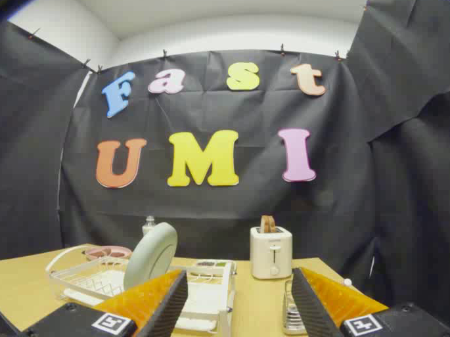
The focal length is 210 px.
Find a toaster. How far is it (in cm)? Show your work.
Position in the image: (269, 242)
Edge pixels: (250, 252), (292, 252)
Size in the image = 292 − 250 = 42 px
True size ≈ 12.4 cm
Distance = focal length × true size / size in the image = 210 × 12.4 / 42 = 62.0 cm
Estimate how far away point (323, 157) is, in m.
1.04
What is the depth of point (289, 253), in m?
0.60
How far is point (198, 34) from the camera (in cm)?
119.3
